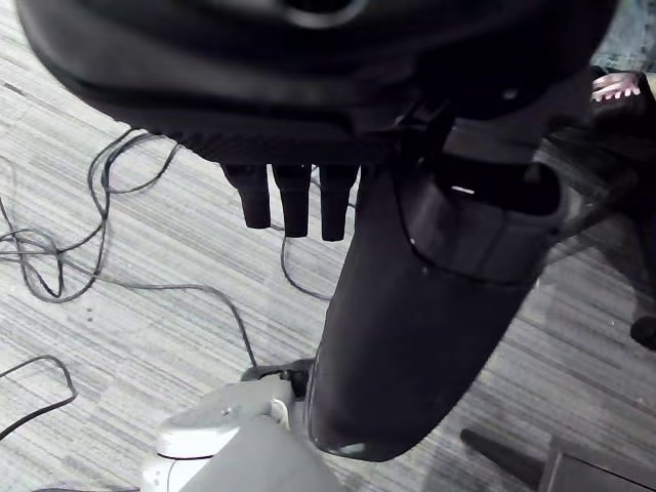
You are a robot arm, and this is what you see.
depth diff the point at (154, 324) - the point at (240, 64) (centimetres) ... 51
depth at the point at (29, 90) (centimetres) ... 65
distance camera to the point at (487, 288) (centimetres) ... 6
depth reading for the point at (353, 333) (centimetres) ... 8
